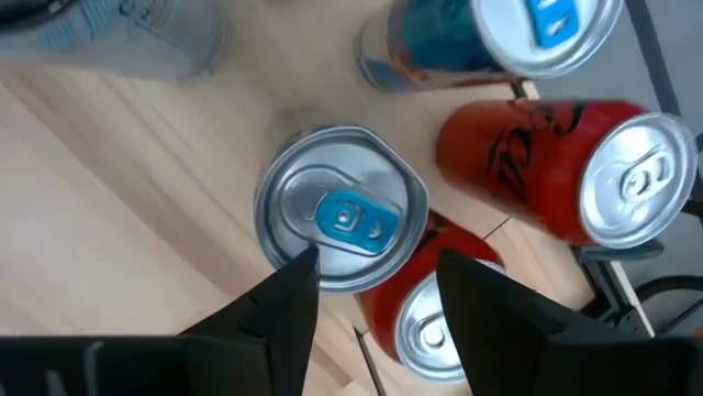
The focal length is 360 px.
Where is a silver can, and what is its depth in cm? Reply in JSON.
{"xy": [343, 201], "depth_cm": 11.3}
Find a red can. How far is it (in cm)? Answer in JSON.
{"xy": [401, 304], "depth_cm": 13.6}
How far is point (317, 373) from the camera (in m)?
0.33
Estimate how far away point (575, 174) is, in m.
0.14
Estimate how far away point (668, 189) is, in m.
0.14
